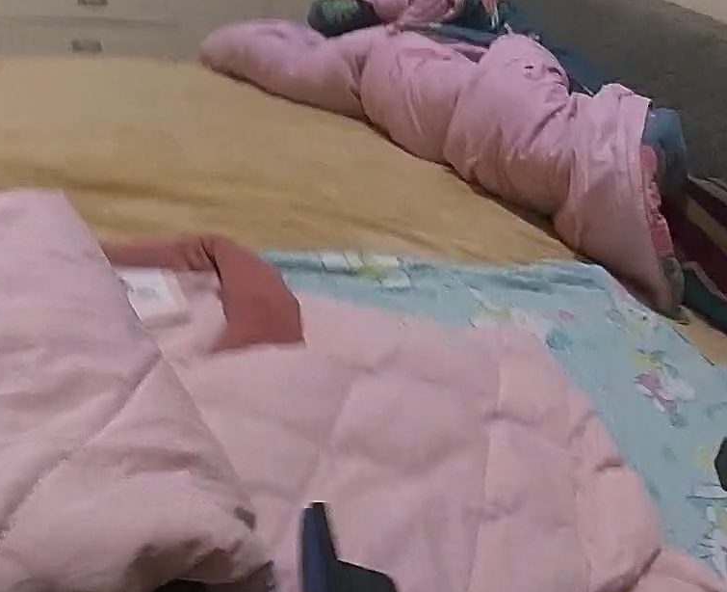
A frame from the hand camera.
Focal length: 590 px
the pink quilted jacket near (444, 444)/pixel (539, 224) closer to camera: the pink quilted jacket near (444, 444)
pink padded coat (x, y): (492, 96)
depth of the darker pink collar: 0.363 meters
